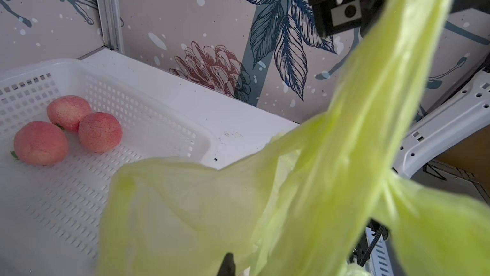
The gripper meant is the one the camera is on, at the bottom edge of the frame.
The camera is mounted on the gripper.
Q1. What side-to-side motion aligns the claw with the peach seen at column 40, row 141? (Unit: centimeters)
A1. Just about 32.0 cm left.

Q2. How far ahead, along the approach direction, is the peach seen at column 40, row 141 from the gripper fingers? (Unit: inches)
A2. Approx. 9.1 in.

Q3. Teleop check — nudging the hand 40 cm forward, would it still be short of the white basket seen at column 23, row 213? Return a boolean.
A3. false

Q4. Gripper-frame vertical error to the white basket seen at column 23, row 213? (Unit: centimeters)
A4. Go 14.2 cm down.

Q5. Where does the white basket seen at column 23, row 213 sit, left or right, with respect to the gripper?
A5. Looks like left.

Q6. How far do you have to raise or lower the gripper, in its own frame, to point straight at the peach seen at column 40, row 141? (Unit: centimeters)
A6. It's 6.4 cm down.

